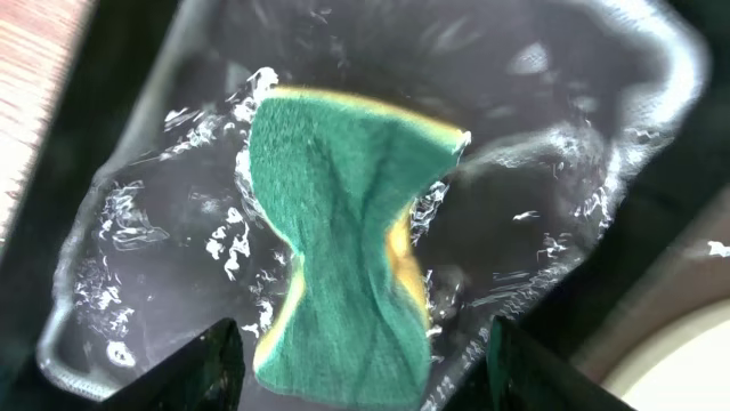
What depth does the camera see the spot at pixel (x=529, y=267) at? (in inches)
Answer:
6.2
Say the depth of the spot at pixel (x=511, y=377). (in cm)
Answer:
8.0
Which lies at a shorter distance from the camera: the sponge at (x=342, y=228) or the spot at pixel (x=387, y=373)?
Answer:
sponge at (x=342, y=228)
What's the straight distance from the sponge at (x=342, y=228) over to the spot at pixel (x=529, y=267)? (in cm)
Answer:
8.8
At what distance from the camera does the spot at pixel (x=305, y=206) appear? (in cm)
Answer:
11.7
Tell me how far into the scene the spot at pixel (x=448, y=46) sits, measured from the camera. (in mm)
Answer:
129
